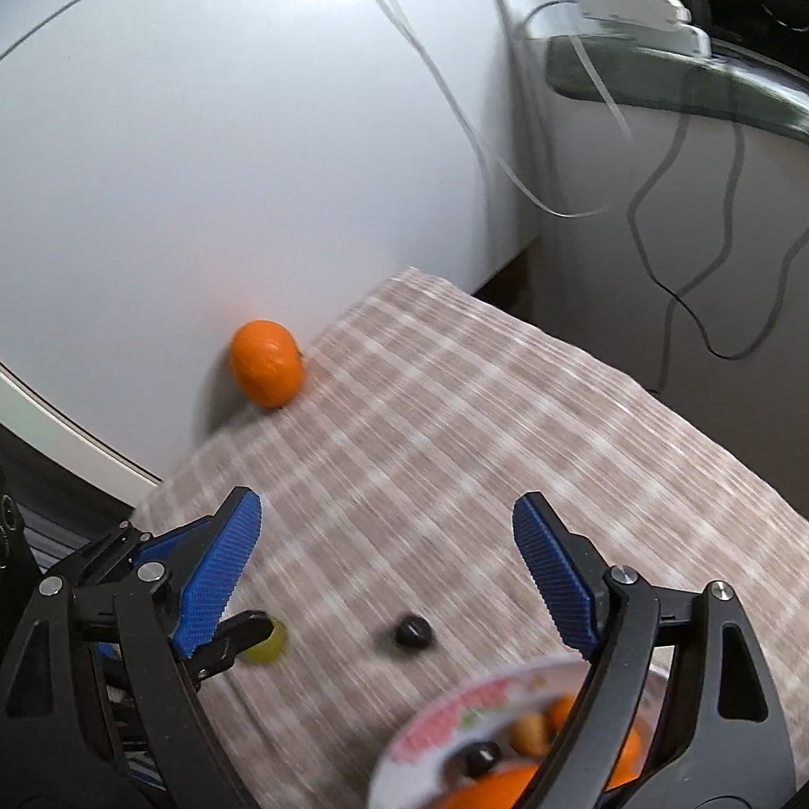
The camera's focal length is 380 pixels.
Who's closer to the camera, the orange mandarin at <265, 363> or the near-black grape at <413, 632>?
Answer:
the near-black grape
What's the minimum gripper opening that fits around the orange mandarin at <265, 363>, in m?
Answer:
0.061 meters
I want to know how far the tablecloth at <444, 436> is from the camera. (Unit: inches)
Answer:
10.3 inches
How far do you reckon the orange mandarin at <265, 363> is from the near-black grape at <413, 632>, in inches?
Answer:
8.7 inches
